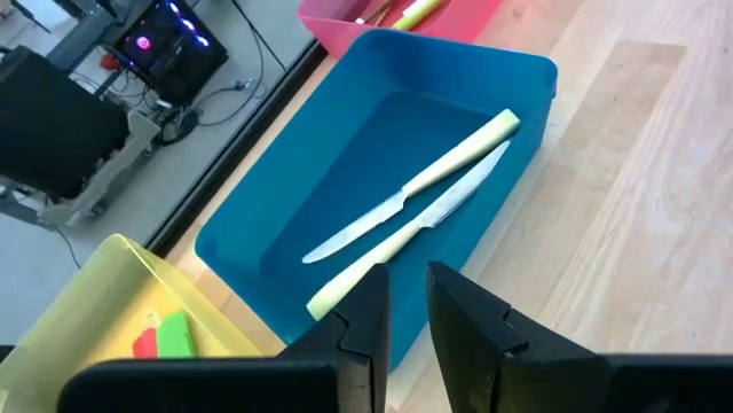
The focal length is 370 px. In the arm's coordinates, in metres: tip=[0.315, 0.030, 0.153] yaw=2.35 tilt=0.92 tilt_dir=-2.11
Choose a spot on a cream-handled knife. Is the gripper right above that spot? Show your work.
Cream-handled knife: at (497, 130)
Spot straight below the gripper: (466, 359)
Gap right in the picture ≈ 0.050 m
Gap up in the picture ≈ 0.167 m
Picture right, in the arm's axes = (cos(yaw), sin(yaw)) = (cos(2.35), sin(2.35)) = (-0.703, 0.711)
Picture up, in the arm's axes = (-sin(yaw), cos(yaw)) = (-0.711, -0.703)
Move = gap right × picture right + gap up × picture up = 0.050 × (-0.703, 0.711) + 0.167 × (-0.711, -0.703) = (-0.154, -0.082) m
New position = tip + move = (0.315, 0.030) + (-0.154, -0.082) = (0.161, -0.052) m
Distance to move = √((-0.154)² + (-0.082)²) = 0.174 m
Lined up (within 0.02 m)? 0.174 ≥ 0.02, so no
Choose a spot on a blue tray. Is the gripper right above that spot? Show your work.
Blue tray: at (414, 90)
Spot straight below the gripper: (466, 359)
Gap right in the picture ≈ -0.016 m
Gap up in the picture ≈ 0.251 m
Picture right, in the arm's axes = (cos(yaw), sin(yaw)) = (cos(2.35), sin(2.35)) = (-0.703, 0.711)
Picture up, in the arm's axes = (-sin(yaw), cos(yaw)) = (-0.711, -0.703)
Move = gap right × picture right + gap up × picture up = -0.016 × (-0.703, 0.711) + 0.251 × (-0.711, -0.703) = (-0.167, -0.188) m
New position = tip + move = (0.315, 0.030) + (-0.167, -0.188) = (0.148, -0.158) m
Distance to move = √((-0.167)² + (-0.188)²) = 0.251 m
Lined up (within 0.02 m)? 0.251 ≥ 0.02, so no
